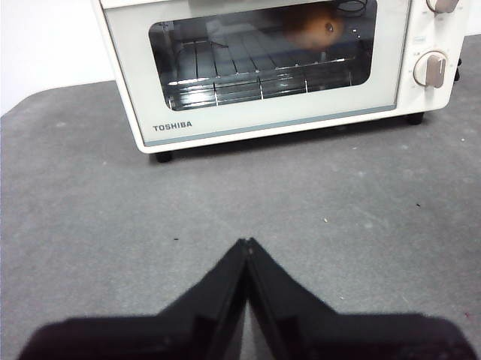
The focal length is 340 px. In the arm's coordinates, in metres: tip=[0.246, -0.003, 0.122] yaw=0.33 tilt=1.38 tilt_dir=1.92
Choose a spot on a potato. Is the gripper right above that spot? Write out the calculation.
Potato: pixel (315, 25)
Where the gripper would land: below the image
Error right in the image ~ 0.070 m
Error up in the image ~ 0.279 m
Image right, in the arm's axes = (cos(yaw), sin(yaw)) = (cos(0.33), sin(0.33)) = (0.946, 0.324)
Image up, in the arm's axes = (-sin(yaw), cos(yaw)) = (-0.324, 0.946)
Move = error right * image right + error up * image up = 0.070 * (0.946, 0.324) + 0.279 * (-0.324, 0.946) = (-0.024, 0.287) m
Goal = tip + move = (0.246, -0.003) + (-0.024, 0.287) = (0.222, 0.284) m
Distance to move = sqrt((-0.024)**2 + 0.287**2) = 0.288 m
Lined up (within 0.02 m)? 0.288 >= 0.02, so no
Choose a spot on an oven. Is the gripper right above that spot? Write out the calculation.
Oven: pixel (270, 127)
Where the gripper would land: below the image
Error right in the image ~ 0.021 m
Error up in the image ~ 0.267 m
Image right, in the arm's axes = (cos(yaw), sin(yaw)) = (cos(0.33), sin(0.33)) = (0.946, 0.324)
Image up, in the arm's axes = (-sin(yaw), cos(yaw)) = (-0.324, 0.946)
Move = error right * image right + error up * image up = 0.021 * (0.946, 0.324) + 0.267 * (-0.324, 0.946) = (-0.067, 0.259) m
Goal = tip + move = (0.246, -0.003) + (-0.067, 0.259) = (0.179, 0.256) m
Distance to move = sqrt((-0.067)**2 + 0.259**2) = 0.268 m
Lined up (within 0.02 m)? 0.268 >= 0.02, so no
